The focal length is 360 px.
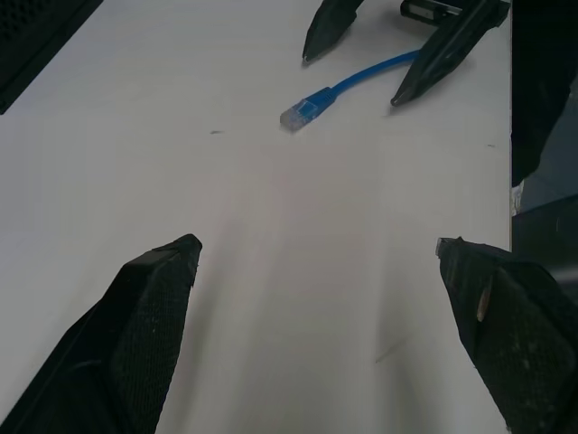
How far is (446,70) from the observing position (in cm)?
19.8

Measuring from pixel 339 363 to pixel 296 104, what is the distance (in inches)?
5.92

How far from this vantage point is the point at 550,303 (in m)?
0.062

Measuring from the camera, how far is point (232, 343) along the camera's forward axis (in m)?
0.145

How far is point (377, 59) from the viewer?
0.801 feet

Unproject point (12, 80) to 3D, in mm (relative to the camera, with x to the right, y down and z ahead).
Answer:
(-190, -95, 241)

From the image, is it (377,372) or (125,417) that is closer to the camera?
(125,417)

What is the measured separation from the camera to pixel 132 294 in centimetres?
6.8

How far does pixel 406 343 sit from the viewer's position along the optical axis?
142 mm

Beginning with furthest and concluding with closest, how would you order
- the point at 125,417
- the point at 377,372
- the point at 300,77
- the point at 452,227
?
1. the point at 300,77
2. the point at 452,227
3. the point at 377,372
4. the point at 125,417

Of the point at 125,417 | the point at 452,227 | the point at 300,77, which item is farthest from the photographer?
the point at 300,77

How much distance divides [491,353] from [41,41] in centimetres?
33.3

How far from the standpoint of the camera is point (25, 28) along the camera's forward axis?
24.7cm

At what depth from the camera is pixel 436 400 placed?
0.130m

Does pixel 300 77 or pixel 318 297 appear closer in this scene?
pixel 318 297

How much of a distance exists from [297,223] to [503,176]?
115mm

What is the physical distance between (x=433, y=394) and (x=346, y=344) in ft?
0.119

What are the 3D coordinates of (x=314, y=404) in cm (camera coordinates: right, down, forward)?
(0.9, 6.9, 13.2)

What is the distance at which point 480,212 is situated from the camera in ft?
0.582

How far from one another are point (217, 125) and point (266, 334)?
0.130m

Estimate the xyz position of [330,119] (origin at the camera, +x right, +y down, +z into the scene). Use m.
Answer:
(0.025, -0.060, 0.215)

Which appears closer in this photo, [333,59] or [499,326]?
[499,326]

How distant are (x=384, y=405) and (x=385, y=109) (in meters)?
0.163
